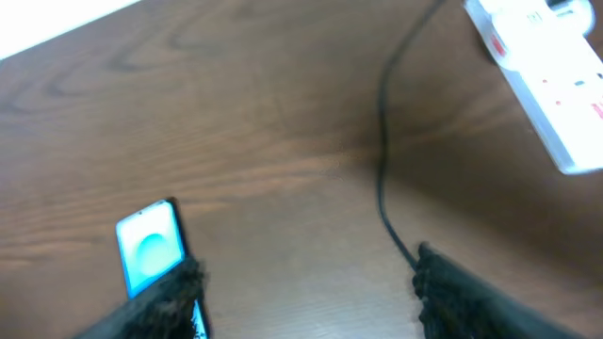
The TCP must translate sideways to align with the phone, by 16 cm to the left.
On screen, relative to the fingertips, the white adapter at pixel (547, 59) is higher.
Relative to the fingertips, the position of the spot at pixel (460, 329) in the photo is lower.
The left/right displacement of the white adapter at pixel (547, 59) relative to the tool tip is 22 cm to the right.
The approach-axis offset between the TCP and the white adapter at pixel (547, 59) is 21 cm.
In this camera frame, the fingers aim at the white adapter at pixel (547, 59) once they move up.
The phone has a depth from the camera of 33 cm.
